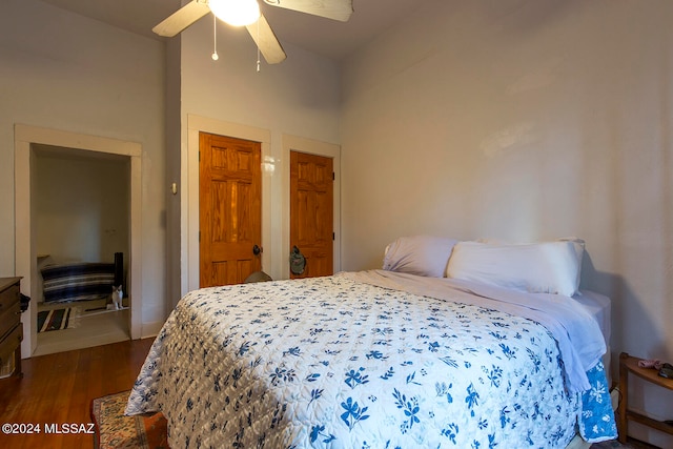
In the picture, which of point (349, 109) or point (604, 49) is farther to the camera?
point (349, 109)

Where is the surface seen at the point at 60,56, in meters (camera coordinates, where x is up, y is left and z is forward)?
(1.58, 2.60, 2.89)

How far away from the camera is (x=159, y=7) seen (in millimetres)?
2883

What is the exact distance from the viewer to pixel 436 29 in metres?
2.77

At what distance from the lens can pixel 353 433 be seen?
668 millimetres

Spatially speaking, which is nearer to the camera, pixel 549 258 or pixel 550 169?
pixel 549 258

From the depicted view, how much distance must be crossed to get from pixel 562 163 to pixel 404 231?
55.4 inches

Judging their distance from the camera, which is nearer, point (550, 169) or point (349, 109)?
point (550, 169)

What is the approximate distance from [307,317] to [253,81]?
9.20 ft

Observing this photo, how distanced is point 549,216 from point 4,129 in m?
4.38

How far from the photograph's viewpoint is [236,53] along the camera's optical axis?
10.2 ft

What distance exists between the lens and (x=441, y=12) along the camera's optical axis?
2.73 metres

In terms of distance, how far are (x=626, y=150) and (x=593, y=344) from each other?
1143 millimetres

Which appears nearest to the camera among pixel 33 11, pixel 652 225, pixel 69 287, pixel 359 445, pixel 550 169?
pixel 359 445

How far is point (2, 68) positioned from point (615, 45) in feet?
15.1

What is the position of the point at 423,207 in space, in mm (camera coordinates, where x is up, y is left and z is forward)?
(158, -814, 2883)

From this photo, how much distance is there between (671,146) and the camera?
1599 mm

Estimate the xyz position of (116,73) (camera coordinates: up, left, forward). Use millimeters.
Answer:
(1566, 2278, 3176)

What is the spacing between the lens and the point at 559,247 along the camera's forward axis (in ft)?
5.66

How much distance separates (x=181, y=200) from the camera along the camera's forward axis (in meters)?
2.80

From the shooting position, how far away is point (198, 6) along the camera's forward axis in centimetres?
169

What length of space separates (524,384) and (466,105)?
7.15 feet

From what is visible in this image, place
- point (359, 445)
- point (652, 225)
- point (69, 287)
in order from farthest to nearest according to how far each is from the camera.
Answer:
point (69, 287), point (652, 225), point (359, 445)
